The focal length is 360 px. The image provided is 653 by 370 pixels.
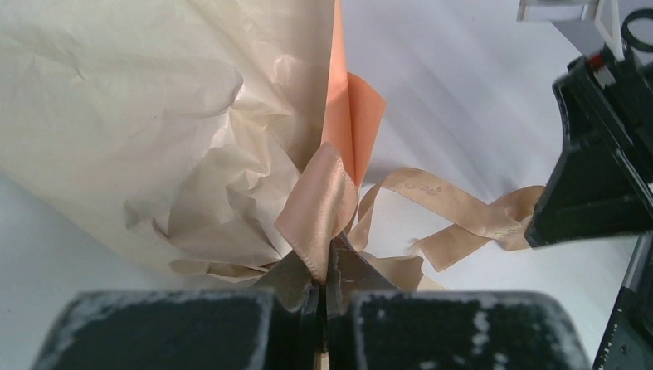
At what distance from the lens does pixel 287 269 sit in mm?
93

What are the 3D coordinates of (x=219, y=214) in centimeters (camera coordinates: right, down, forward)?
(-4.9, 1.4, 16.4)

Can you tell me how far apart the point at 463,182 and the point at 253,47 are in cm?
21.2

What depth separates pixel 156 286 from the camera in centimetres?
18.8

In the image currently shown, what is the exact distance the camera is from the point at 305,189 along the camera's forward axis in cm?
9.5

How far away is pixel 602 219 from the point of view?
0.693 ft

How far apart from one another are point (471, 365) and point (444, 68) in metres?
0.384

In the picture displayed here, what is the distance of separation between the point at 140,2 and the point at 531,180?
34.7 cm

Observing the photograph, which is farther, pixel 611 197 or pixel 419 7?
pixel 419 7

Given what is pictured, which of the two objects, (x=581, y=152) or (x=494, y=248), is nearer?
(x=581, y=152)

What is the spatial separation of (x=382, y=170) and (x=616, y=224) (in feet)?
0.493

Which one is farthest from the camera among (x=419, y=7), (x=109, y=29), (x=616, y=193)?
(x=419, y=7)

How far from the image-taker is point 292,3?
193 millimetres

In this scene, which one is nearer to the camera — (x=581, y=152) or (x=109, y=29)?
(x=109, y=29)

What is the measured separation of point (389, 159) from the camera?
0.941 feet

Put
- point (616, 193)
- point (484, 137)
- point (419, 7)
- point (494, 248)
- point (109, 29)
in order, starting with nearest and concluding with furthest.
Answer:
point (109, 29) < point (616, 193) < point (494, 248) < point (484, 137) < point (419, 7)

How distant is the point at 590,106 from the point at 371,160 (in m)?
0.142

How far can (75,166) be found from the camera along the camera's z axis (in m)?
0.151

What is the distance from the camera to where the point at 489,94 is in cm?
38.1

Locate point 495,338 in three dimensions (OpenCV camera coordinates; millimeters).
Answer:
(15, 13, 31)

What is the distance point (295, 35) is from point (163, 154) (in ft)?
0.317

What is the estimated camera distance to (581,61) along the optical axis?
19.0cm

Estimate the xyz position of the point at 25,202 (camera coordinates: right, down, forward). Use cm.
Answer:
(-15.4, 0.9, 18.2)
